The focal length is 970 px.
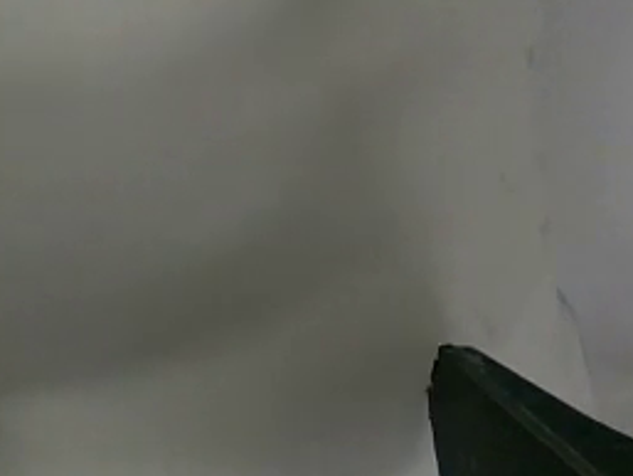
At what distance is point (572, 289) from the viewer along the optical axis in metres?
0.302

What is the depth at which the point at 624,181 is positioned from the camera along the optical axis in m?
0.287

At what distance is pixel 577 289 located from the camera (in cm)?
30.2

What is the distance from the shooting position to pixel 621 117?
0.914 feet

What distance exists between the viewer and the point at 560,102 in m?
0.278

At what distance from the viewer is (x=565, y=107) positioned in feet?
0.913

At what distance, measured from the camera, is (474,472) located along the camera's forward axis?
0.130 m

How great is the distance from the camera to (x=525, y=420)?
0.112 meters
